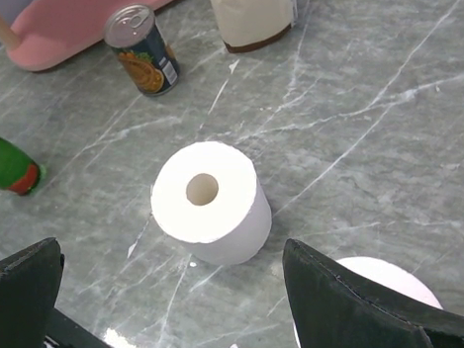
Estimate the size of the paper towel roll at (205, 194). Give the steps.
Actual size ≈ 14.0 cm
Edges: (165, 163), (264, 240)
Size in the image = √((264 - 165)² + (240 - 163)²) = 125 px
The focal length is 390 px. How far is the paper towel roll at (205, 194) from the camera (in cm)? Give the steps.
Depth = focal length × actual size / size in the image = 390 × 14.0 / 125 = 43.7 cm
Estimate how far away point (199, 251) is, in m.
0.41
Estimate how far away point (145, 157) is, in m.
0.56
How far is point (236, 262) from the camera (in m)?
0.45
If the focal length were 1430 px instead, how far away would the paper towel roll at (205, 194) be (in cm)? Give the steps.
Depth = focal length × actual size / size in the image = 1430 × 14.0 / 125 = 160.2 cm
